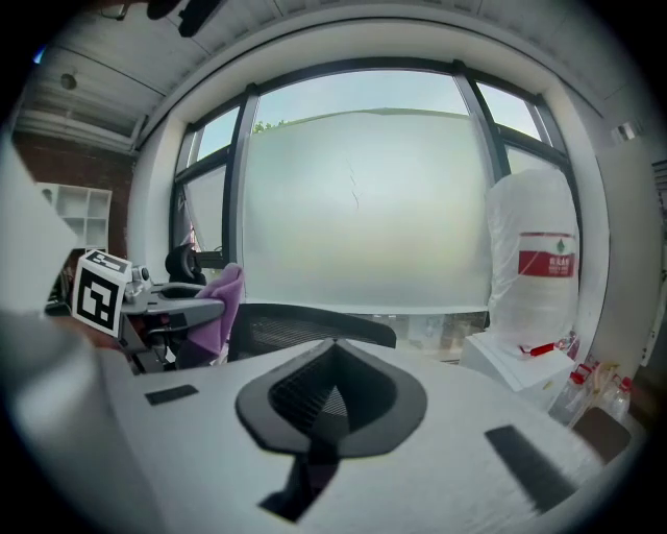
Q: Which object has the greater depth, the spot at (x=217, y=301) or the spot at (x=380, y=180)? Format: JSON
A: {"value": "spot at (x=380, y=180)"}
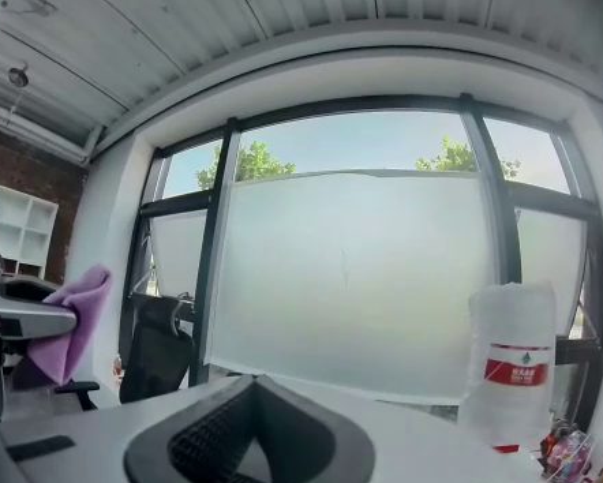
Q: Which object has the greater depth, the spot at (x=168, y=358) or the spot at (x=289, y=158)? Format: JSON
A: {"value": "spot at (x=289, y=158)"}
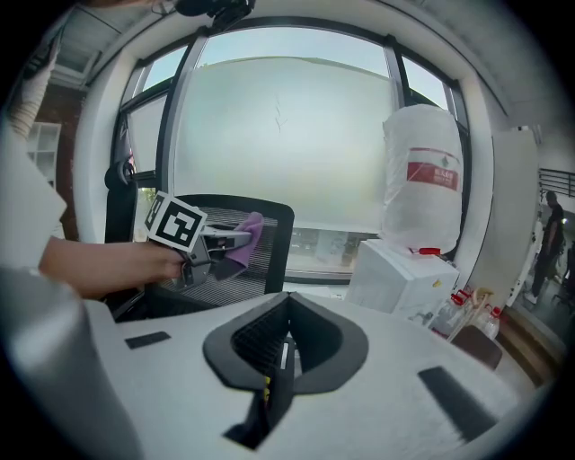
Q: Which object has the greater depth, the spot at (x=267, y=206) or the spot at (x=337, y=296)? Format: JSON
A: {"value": "spot at (x=337, y=296)"}
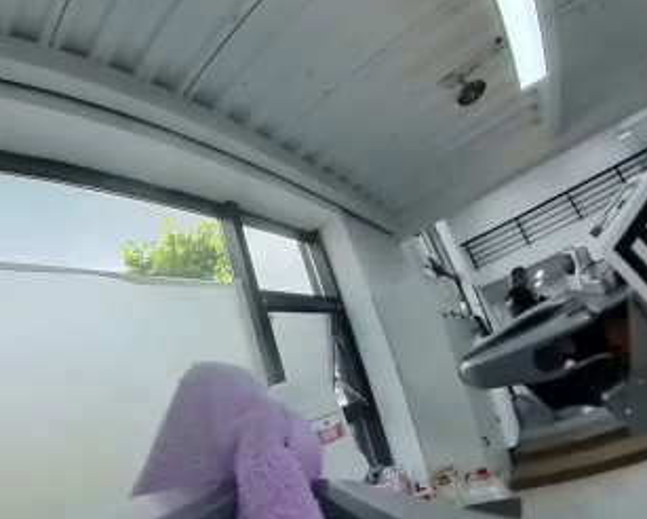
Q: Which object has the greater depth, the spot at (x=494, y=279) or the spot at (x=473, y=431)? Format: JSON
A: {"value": "spot at (x=494, y=279)"}
